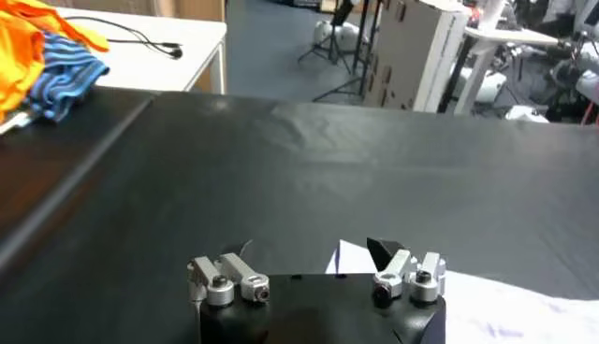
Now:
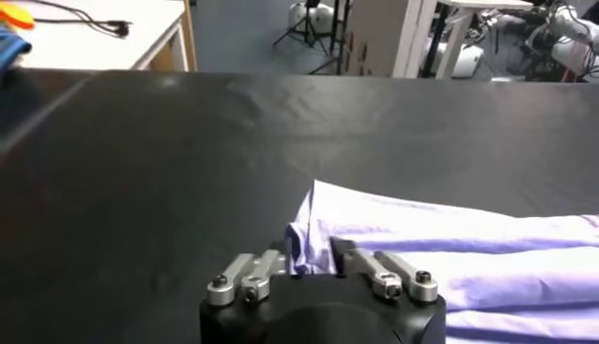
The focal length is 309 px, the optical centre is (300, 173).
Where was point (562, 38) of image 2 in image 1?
[587, 73]
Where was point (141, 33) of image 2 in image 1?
[191, 54]
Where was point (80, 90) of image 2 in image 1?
[146, 109]
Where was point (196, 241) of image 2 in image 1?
[255, 250]
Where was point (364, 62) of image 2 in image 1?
[388, 84]
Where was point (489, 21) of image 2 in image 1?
[513, 51]
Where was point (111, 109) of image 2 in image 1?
[175, 128]
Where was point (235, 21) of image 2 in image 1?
[262, 36]
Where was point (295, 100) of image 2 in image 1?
[333, 129]
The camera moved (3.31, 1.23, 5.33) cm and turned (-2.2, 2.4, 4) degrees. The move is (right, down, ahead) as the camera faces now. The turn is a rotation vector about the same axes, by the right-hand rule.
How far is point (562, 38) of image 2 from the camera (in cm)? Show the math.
Same point in image 1: (587, 73)
Lens distortion: small
With the camera's turn undone = (587, 73) rotated by (2.2, -2.4, -4) degrees = (560, 45)
Shift in y = 45 - 38 = 7 px, too small to triangulate
Depth ~ 165.3 cm
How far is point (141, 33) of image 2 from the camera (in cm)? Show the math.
Same point in image 1: (191, 54)
Lens distortion: small
With the camera's turn undone = (191, 54) rotated by (2.2, -2.4, -4) degrees = (166, 47)
Shift in x = 166 - 141 = 25 px
Pixels from centre = 166 - 300 = -134 px
Depth = (focal length * move right - pixels from centre * move ahead) / shift = (309 * 3.31 - (-134) * 5.33) / 25 = (1022.79 - (-714.22)) / 25 = 1737.01 / 25 = 69.5 cm
